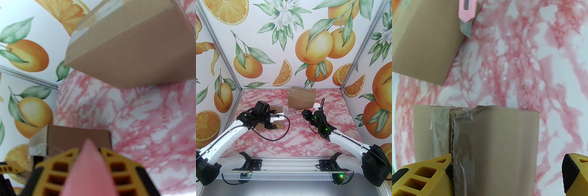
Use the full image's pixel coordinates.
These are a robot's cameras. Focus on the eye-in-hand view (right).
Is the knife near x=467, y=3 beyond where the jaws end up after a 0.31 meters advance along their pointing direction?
No.
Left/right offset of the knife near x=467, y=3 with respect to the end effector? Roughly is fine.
Left by 0.04 meters.
